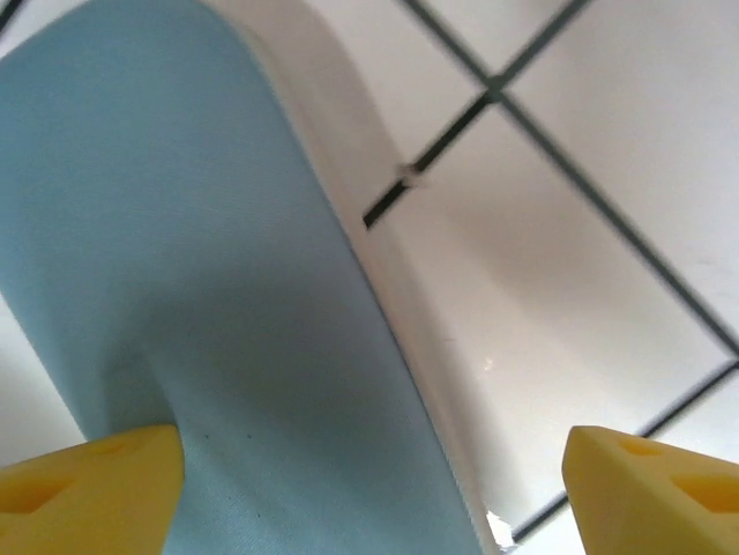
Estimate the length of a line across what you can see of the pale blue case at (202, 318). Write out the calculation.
Physical size ≈ 6.7 cm
Edge pixels: (60, 391), (349, 245)
Size in pixels = √((349 - 60)² + (391 - 245)²) = 324 px
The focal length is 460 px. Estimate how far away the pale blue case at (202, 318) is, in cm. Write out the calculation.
Depth = focal length × physical size / size in pixels = 460 × 6.7 / 324 = 9.5 cm
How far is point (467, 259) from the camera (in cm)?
11.9
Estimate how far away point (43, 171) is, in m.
0.088
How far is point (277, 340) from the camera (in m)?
0.094
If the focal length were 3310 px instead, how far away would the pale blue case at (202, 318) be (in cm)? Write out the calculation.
Depth = focal length × physical size / size in pixels = 3310 × 6.7 / 324 = 68.4 cm
